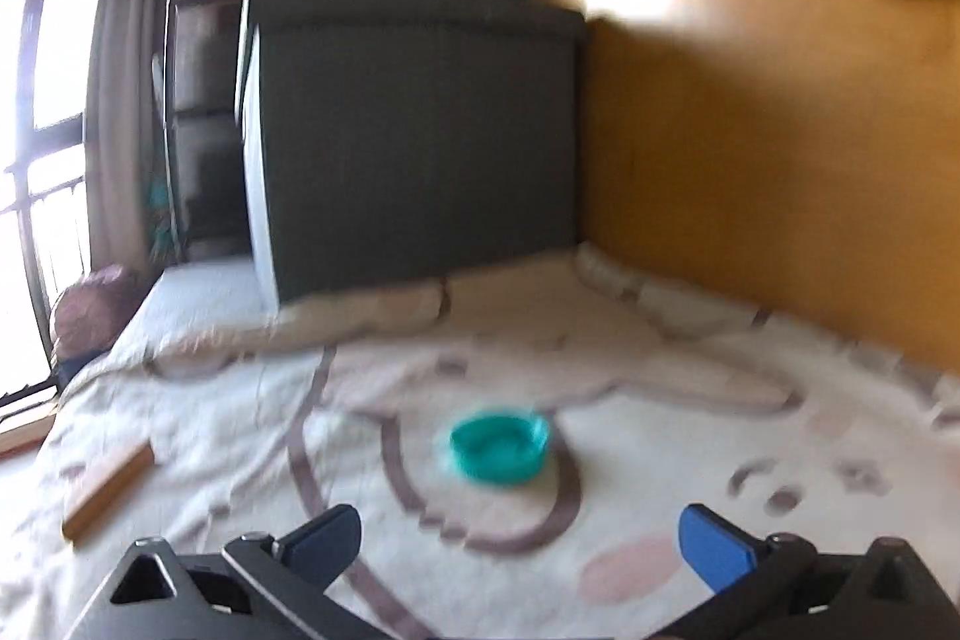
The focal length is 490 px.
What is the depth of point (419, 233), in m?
0.477
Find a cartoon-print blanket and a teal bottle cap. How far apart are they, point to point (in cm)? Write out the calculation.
Cartoon-print blanket: pixel (679, 404), depth ~ 30.9 cm
Teal bottle cap: pixel (499, 454), depth ~ 25.8 cm
Difference in the image plane ~ 11.6 cm
Depth difference = 30.9 - 25.8 = 5.1 cm
Total distance = sqrt(difference in the image plane**2 + depth difference**2) = sqrt(11.6**2 + 5.1**2) = 12.7 cm
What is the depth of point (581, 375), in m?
0.350
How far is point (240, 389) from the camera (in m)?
0.333
